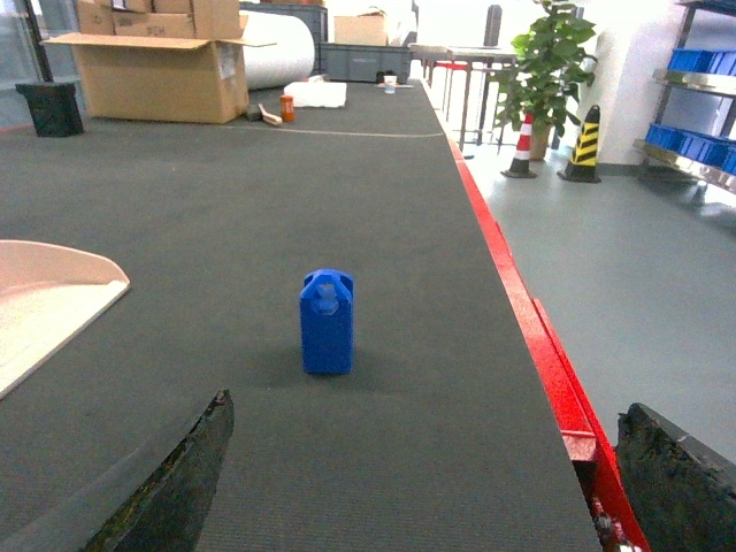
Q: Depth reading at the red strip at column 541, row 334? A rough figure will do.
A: 496 mm
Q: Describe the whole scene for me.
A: A small blue carton-like block stands on a long dark work surface with a red edge, with a curved tan piece at the left and dark gripper parts at the bottom corners. Cardboard boxes, a white roll and other items sit at the far end. To the right there's a grey floor with a leafy plant, two striped safety markers and racks of blue bins.
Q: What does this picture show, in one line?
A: A wrist-camera view of an upright blue block on a dark table in a workshop-like room.
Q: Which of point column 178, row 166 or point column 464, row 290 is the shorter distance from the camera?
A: point column 464, row 290
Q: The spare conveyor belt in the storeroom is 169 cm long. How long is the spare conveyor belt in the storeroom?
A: 169 cm
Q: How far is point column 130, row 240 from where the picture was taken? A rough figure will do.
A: 686 mm
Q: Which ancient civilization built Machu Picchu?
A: The Inca civilization built Machu Picchu.
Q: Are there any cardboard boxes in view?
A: Yes, there are cardboard boxes at the back left.
